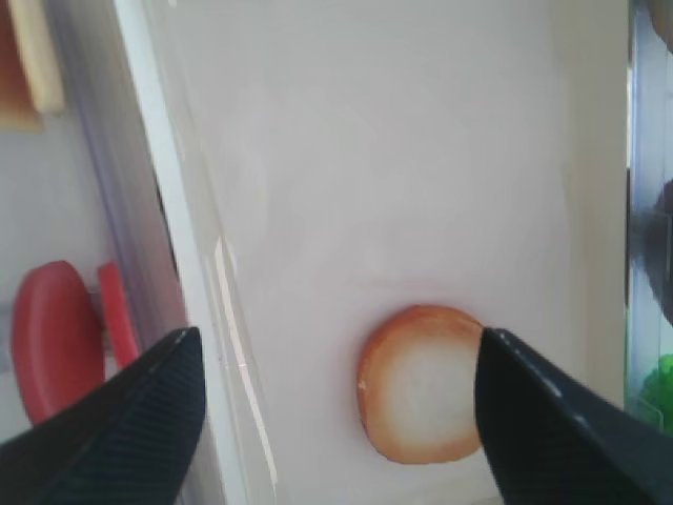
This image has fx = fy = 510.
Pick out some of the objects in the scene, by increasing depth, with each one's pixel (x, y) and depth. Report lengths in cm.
- red oval object: [119, 325], 19.8 cm
- red oval object: [58, 356], 20.4 cm
- clear plastic container: [81, 190], 25.5 cm
- round brown bread slice: [415, 372], 31.6 cm
- clear plastic container: [649, 384], 34.2 cm

